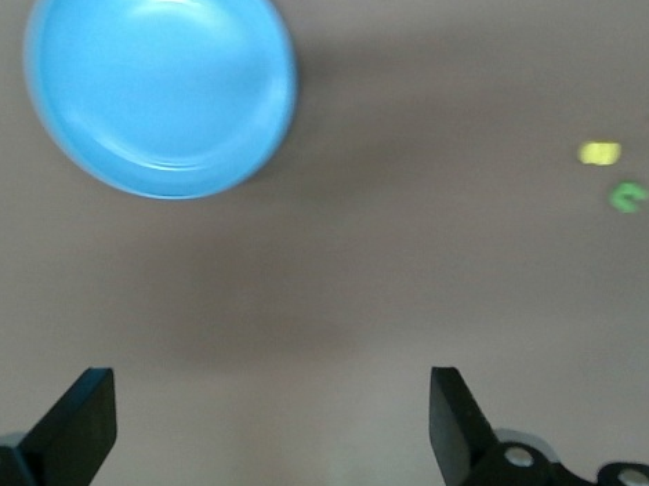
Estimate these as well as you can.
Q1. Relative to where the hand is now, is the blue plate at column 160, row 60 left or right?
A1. Easy: left.

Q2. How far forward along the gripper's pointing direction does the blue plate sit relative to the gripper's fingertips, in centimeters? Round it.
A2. Estimated 26 cm.

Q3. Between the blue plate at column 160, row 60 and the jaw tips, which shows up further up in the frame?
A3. In the frame, the blue plate at column 160, row 60 appears further up.

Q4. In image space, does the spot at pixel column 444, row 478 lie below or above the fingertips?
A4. In the picture, the spot at pixel column 444, row 478 is below the fingertips.

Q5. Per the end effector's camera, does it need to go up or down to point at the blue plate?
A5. Direction: up.

